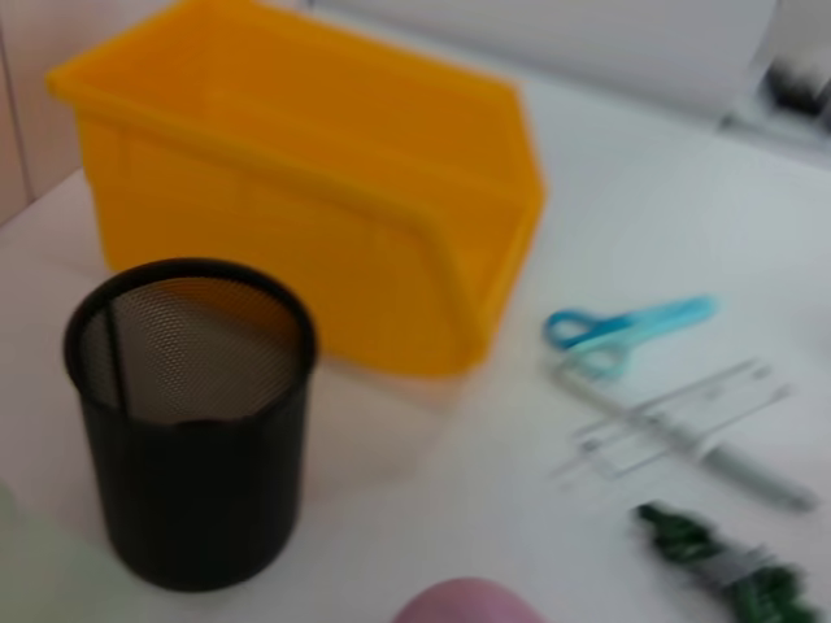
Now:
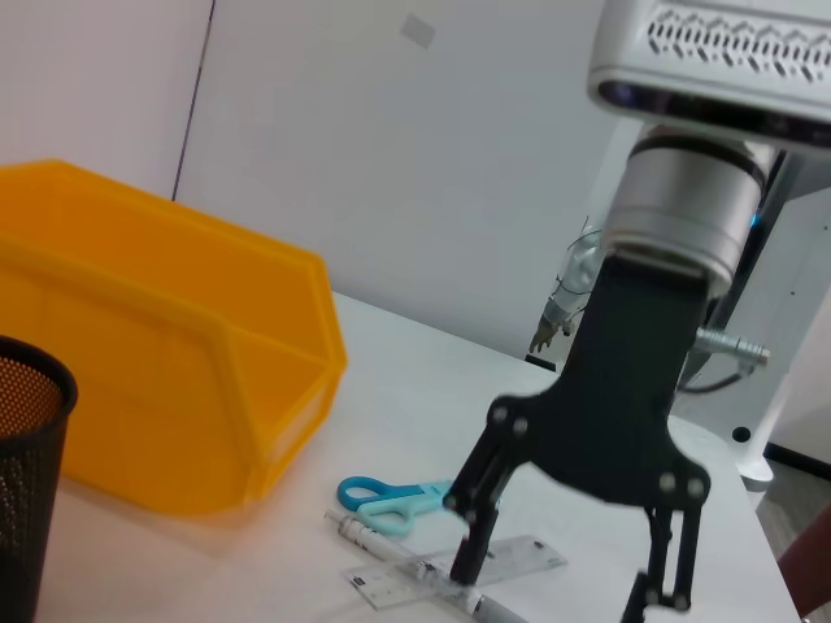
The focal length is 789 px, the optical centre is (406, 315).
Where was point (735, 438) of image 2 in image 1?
out of view
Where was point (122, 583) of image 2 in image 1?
[363, 454]
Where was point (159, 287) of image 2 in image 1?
[341, 120]
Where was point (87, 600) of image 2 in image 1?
[336, 476]
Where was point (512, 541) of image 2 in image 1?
[733, 370]
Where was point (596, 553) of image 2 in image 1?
[825, 375]
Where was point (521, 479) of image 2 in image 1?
[737, 288]
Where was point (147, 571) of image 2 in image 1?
[382, 439]
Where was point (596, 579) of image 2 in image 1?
[827, 407]
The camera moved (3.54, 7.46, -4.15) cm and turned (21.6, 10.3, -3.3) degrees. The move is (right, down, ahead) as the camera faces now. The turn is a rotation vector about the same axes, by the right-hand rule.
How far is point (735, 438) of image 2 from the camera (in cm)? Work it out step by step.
Match in image 1: out of view, so can't triangulate
Depth by eye ~ 199.3 cm
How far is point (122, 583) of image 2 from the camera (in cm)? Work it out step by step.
Match in image 1: (363, 454)
Lens distortion: small
Corrected for the turn = (363, 454) rotated by (-21.6, -10.3, 3.3) degrees = (178, 803)
Parallax in y = 803 - 583 = 220 px
Pixels from centre = 803 - 315 = 488 px
Depth = (focal length * move down - pixels from centre * move ahead) / parallax = (789 * 7.46 - 488 * (-4.15)) / 220 = (5885.94 - (-2025.2)) / 220 = 7911.14 / 220 = 36.0 cm
